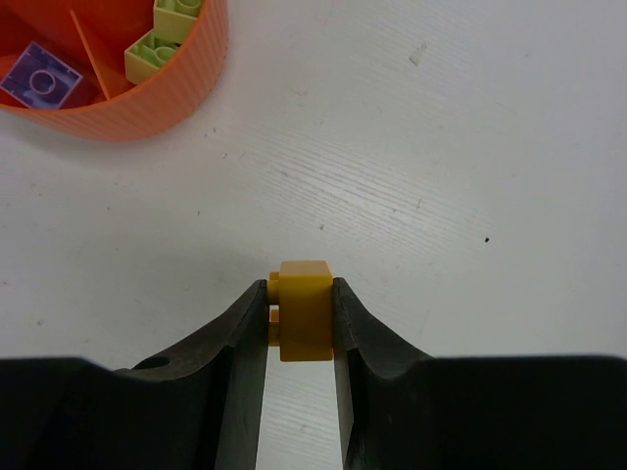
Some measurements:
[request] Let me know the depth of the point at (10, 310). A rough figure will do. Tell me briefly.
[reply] It's about 258 mm away.
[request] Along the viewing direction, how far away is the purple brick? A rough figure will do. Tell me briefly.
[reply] It's roughly 211 mm from the lens.
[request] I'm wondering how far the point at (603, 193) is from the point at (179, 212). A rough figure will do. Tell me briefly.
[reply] roughly 328 mm
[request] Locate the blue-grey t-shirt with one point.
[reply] I don't see a blue-grey t-shirt.
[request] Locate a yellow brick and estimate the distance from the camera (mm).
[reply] (306, 309), 136 mm
